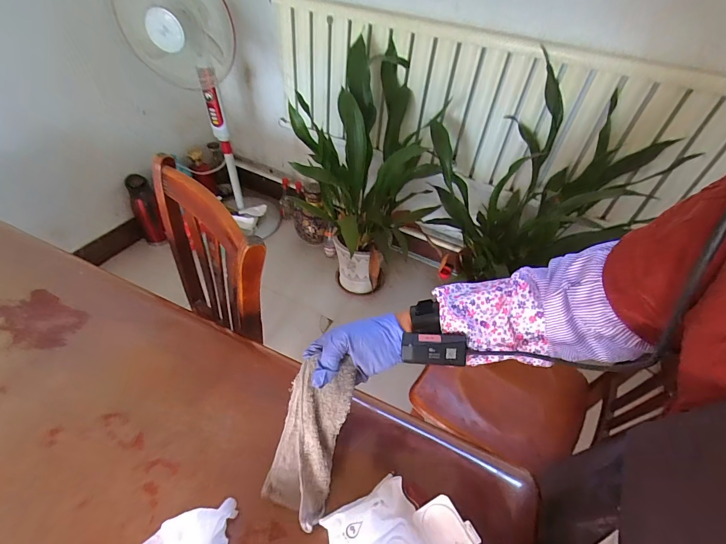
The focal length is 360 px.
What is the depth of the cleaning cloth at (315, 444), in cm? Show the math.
Edges: (349, 357), (305, 532)
Real span: about 21.7 cm
Apparent span = sqrt((349 - 305)^2 + (532 - 357)^2) = 180 px
Depth = focal length * real span / apparent span = 360 * 21.7 / 180 = 43.4 cm
